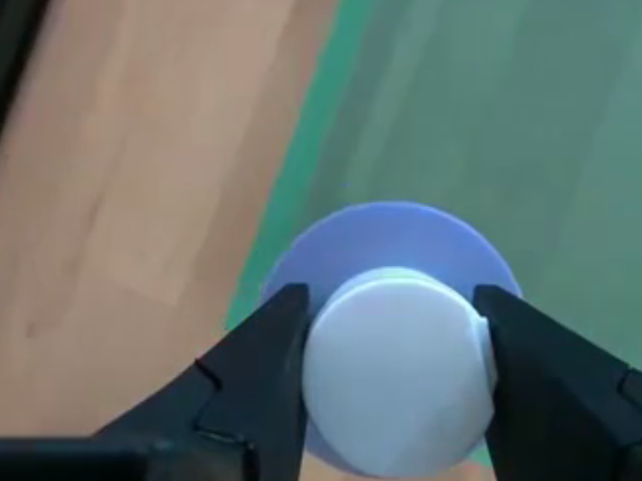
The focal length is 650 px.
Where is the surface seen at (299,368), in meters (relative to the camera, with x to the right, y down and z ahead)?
(-0.003, 0.017, 0.088)

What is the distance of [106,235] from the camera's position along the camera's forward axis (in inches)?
11.04

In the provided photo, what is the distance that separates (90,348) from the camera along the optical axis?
284 mm

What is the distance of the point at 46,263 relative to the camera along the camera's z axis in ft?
0.924

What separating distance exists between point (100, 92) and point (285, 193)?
9.2 centimetres

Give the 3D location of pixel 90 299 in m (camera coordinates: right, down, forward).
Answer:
(-0.100, 0.025, 0.282)

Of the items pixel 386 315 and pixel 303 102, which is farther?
pixel 303 102

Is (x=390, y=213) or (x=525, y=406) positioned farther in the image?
(x=390, y=213)

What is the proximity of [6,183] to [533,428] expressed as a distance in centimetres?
26.3

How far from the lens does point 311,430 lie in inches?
3.81

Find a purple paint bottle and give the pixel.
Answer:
(396, 263)

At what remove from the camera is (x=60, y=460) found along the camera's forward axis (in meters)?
0.036

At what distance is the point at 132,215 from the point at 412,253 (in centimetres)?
19.8

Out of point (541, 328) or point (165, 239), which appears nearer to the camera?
point (541, 328)

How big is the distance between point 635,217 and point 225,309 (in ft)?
0.593

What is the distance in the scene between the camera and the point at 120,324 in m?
0.283

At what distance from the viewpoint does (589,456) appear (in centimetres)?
6.6

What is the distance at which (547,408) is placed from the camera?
75 mm
